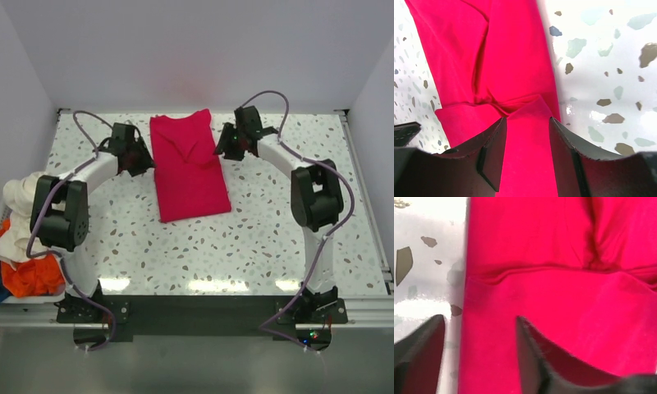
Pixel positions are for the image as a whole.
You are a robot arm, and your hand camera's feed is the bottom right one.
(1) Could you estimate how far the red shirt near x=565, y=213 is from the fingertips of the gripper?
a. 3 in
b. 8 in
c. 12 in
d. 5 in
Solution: d
